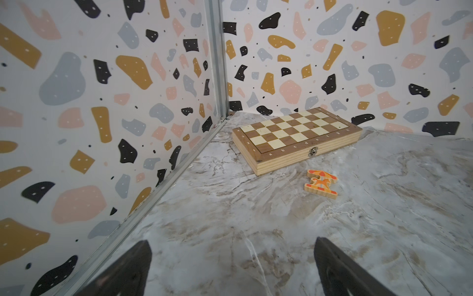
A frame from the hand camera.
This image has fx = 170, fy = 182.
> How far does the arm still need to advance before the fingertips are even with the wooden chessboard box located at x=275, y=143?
Estimated 0.225 m.
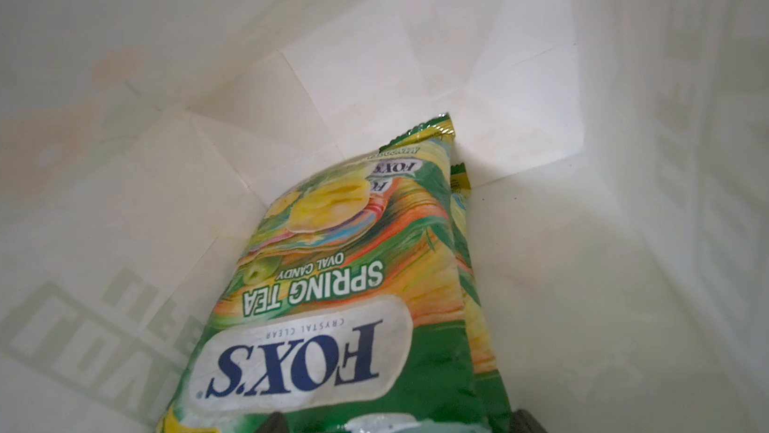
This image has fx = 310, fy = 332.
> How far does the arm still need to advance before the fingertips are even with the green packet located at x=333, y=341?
Estimated 0.030 m.
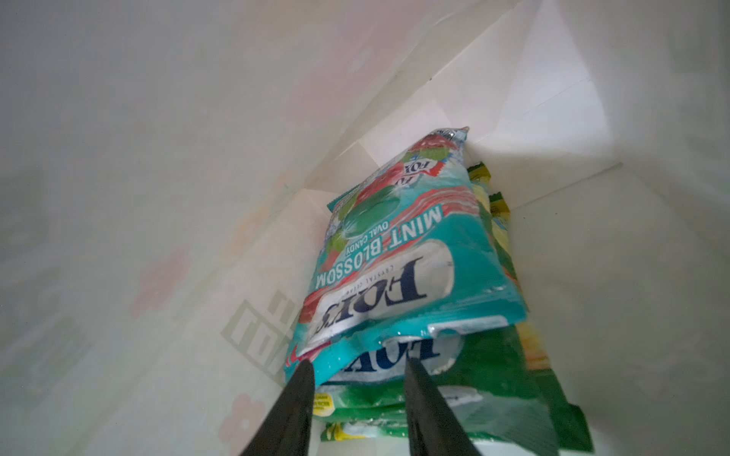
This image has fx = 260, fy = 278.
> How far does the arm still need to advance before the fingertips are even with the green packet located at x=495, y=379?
Estimated 0.005 m.
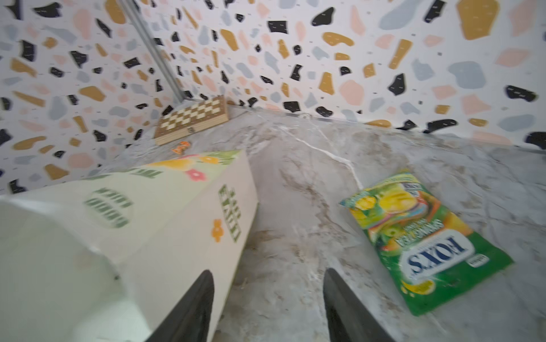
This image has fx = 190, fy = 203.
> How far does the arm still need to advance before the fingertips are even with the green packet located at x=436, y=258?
Estimated 0.108 m.
